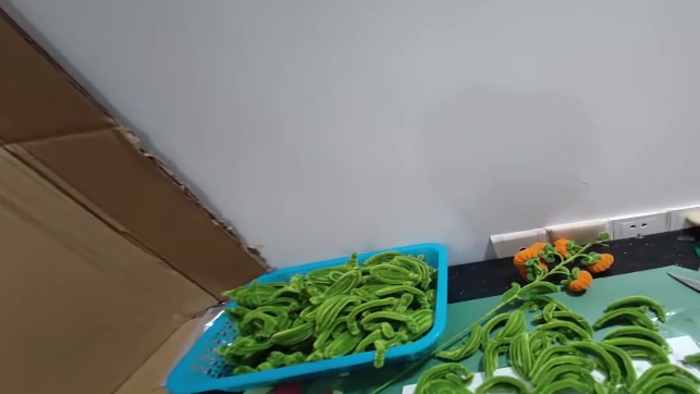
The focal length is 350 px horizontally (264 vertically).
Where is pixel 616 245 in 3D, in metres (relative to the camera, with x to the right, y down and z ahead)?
(0.368, 0.096, 0.406)

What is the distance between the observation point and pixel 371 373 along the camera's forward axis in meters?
0.403

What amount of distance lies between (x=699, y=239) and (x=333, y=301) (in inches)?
19.00

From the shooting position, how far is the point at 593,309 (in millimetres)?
326

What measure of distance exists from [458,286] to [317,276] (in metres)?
0.183

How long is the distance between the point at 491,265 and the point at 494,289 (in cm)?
5.4

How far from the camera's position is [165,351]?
599 millimetres

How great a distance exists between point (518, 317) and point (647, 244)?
0.803ft

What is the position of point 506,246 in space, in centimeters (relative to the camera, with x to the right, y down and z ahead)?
(21.7, 9.9, 47.1)

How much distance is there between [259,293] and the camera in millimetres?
527

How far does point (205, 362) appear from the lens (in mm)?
480

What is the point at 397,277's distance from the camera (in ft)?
1.442

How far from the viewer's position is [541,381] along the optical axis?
0.896ft

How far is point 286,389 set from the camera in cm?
44.1

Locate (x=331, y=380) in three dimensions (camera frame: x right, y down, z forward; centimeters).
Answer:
(-1.7, 26.8, 42.3)

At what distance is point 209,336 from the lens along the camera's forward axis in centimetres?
50.8
